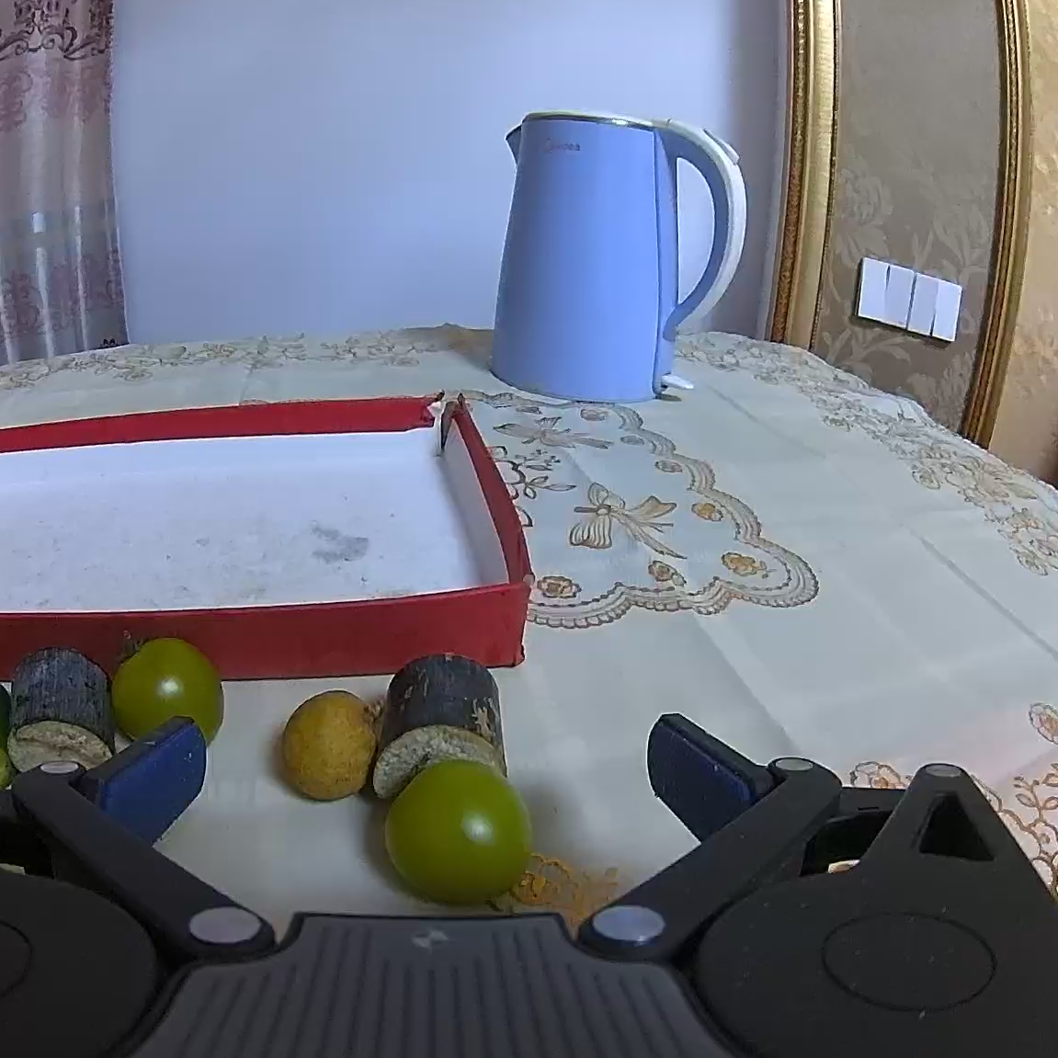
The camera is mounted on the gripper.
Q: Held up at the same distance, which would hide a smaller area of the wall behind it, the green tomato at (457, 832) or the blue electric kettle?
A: the green tomato
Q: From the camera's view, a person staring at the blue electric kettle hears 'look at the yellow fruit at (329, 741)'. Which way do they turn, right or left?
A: left
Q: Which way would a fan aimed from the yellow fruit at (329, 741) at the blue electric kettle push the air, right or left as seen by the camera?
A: right
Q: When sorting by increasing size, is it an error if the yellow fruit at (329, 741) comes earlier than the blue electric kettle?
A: no
